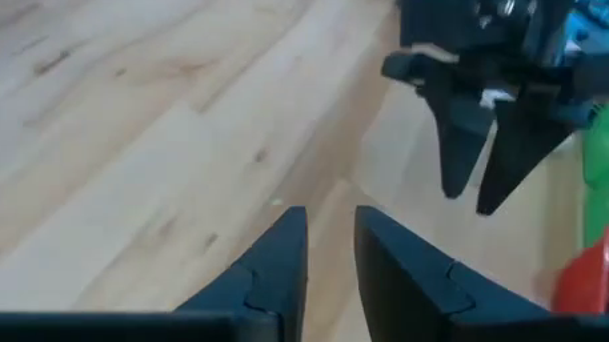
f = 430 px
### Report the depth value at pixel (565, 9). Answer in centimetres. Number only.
23.9

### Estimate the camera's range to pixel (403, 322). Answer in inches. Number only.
2.9

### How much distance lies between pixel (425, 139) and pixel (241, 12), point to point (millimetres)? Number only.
208

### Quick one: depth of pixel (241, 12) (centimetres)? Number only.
39.6

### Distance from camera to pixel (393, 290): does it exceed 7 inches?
No.

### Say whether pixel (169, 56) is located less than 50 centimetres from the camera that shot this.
Yes.

